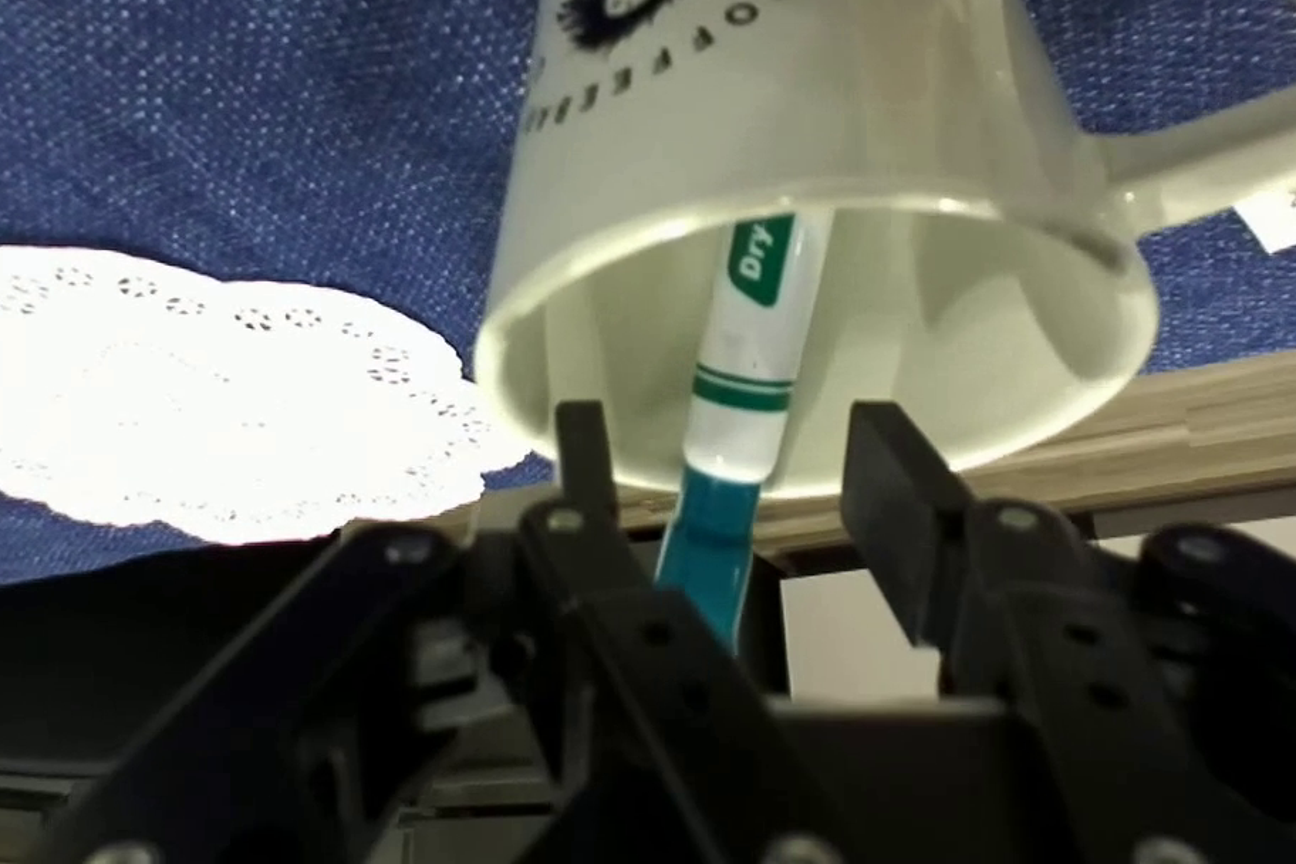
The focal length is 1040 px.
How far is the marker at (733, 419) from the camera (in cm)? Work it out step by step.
Actual size ≈ 1.7 cm
Edge pixels: (690, 409), (785, 431)
Size in pixels = √((785 - 690)² + (431 - 409)²) = 98 px
Distance from the camera = focal length · actual size / size in pixels = 1040 · 1.7 / 98 = 18.0 cm
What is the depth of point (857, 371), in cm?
19.1
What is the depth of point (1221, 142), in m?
0.12
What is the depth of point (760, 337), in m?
0.17
